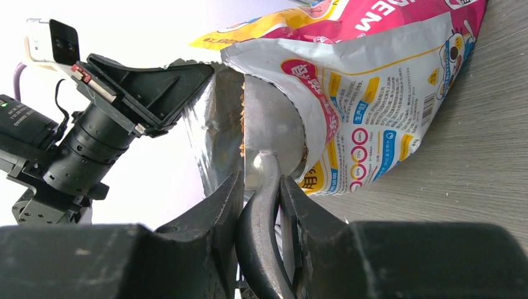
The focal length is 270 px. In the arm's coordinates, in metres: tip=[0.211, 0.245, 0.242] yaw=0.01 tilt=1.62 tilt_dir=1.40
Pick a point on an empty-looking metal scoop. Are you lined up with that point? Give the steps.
Empty-looking metal scoop: at (274, 129)
Spot straight below the gripper: (260, 180)
Gap right in the image ≈ 0.016 m
Gap up in the image ≈ 0.029 m
Image right, in the arm's axes = (cos(yaw), sin(yaw)) = (cos(0.01), sin(0.01)) = (1.000, 0.010)
Image up, in the arm's axes = (-sin(yaw), cos(yaw)) = (-0.010, 1.000)
Move = gap right * image right + gap up * image up = 0.016 * (1.000, 0.010) + 0.029 * (-0.010, 1.000) = (0.016, 0.029) m
Goal = tip + move = (0.211, 0.245) + (0.016, 0.029) = (0.227, 0.274) m
Distance to move = sqrt(0.016^2 + 0.029^2) = 0.033 m
Lined up (within 0.02 m)? 0.033 >= 0.02, so no
